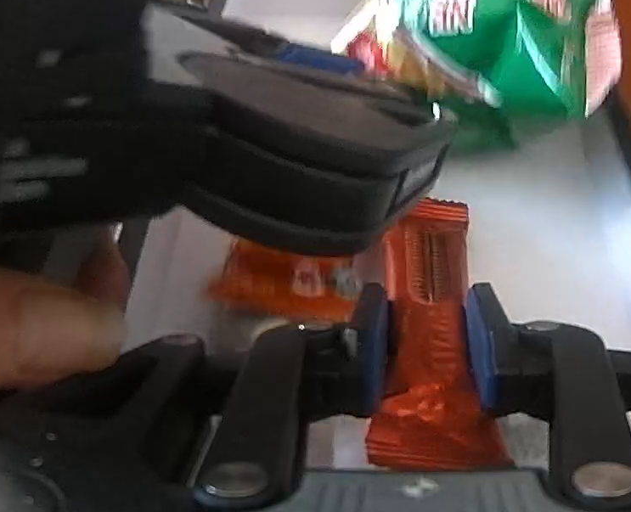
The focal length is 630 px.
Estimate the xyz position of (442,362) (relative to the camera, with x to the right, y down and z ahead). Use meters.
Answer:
(0.024, 0.021, 0.119)

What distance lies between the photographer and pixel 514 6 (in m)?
0.204

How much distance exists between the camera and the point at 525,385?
90mm

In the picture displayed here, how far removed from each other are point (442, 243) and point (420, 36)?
0.359 ft

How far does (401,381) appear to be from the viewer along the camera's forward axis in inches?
4.68

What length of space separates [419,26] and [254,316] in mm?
119

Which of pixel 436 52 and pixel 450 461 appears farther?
pixel 436 52

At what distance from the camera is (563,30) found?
0.203 meters

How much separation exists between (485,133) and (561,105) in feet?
0.142

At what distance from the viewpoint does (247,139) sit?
9.7 cm

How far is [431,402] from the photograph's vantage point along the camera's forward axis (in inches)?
4.56

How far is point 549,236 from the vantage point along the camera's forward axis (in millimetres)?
230

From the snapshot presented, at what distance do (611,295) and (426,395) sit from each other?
0.129 meters

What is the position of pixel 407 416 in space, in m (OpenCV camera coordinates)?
(0.016, 0.031, 0.116)

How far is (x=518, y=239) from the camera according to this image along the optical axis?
0.752 feet

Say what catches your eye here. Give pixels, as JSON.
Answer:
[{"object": "orange snack bar", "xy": [425, 302]}]
